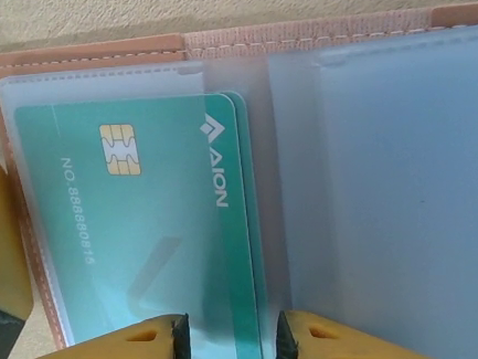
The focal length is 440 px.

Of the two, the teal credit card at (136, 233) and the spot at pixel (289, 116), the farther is the teal credit card at (136, 233).
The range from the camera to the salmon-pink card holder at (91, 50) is 9.6 centimetres.
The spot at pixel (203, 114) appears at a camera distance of 8.4 centimetres.
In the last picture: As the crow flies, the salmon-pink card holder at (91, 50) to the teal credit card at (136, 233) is 4.3 centimetres.
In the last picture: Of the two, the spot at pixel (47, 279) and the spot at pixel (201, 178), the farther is the spot at pixel (47, 279).
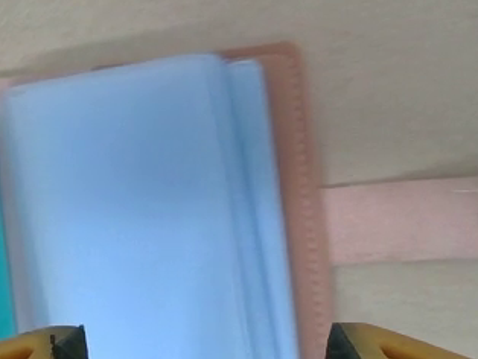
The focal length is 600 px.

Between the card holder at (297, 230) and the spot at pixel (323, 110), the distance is 3.4 centimetres.
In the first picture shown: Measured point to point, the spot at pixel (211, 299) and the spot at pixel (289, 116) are 4.6 centimetres apart.
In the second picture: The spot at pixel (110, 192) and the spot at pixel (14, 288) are 4.0 centimetres apart.
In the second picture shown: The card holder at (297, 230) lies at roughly 17.0 centimetres from the camera.
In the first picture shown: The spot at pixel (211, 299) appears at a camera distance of 9.9 centimetres.
